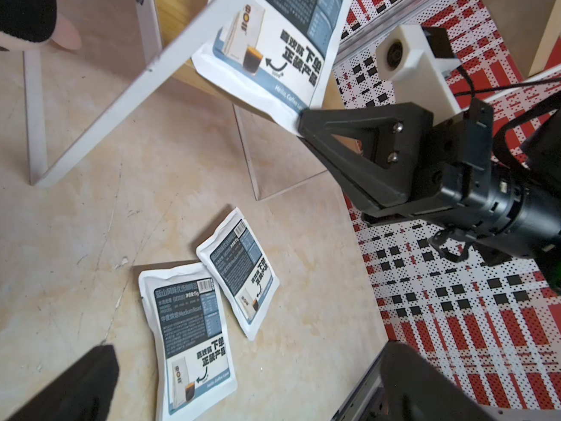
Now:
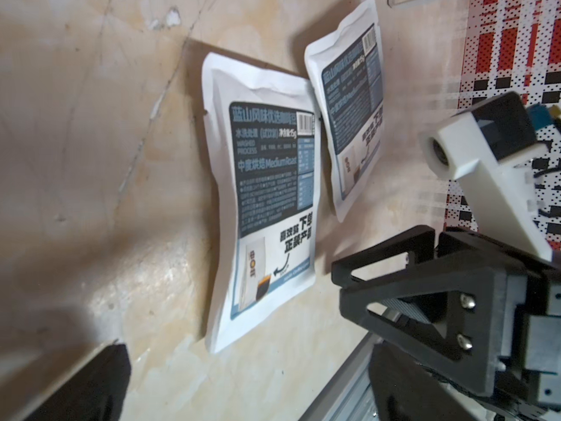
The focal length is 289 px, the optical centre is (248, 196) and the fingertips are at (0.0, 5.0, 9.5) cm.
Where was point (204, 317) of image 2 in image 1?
[153, 418]
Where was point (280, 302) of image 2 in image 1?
[210, 404]
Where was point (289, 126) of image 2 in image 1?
[192, 290]
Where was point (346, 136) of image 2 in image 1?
[237, 284]
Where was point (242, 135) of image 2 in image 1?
[162, 303]
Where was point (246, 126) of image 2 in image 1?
[164, 298]
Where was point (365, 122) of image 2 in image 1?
[251, 272]
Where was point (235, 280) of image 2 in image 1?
[168, 386]
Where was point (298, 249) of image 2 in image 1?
[214, 363]
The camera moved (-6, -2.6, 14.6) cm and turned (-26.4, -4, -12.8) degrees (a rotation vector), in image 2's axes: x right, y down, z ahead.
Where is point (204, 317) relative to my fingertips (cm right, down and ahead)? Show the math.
In image 1: (153, 418)
Lens distortion: small, but non-square pixels can throw off triangulation
Estimated depth ≈ 13.8 cm
Right of the camera ≈ -2.1 cm
Down from the camera ≈ 5.4 cm
From the fingertips = (right, down, depth) - fingertips = (-2.1, 5.4, 13.8) - (0.0, 5.0, 9.5) = (-2.1, 0.4, 4.3) cm
If I closed now, would that point be between the fingertips? no
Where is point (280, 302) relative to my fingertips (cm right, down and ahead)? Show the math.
In image 1: (210, 404)
Lens distortion: small
With the camera's turn undone = (210, 404) rotated by (26.4, 4, 12.8) degrees = (212, 235)
Disparity in x = 212 - 280 = -68 px
Pixels from centre = 212 - 248 = -36 px
Depth = (focal length × move right - pixels from centre × move ahead) / disparity = (289 × (-6) - (-36) × 14.6) / (-68) = (-1734 - (-525.6)) / (-68) = -1208.4 / (-68) = 17.8 cm
Right of the camera ≈ 1.9 cm
Down from the camera ≈ 6.1 cm
From the fingertips = (right, down, depth) - fingertips = (1.9, 6.1, 17.8) - (0.0, 5.0, 9.5) = (1.9, 1.1, 8.3) cm
If I closed now, would that point be between the fingertips? no
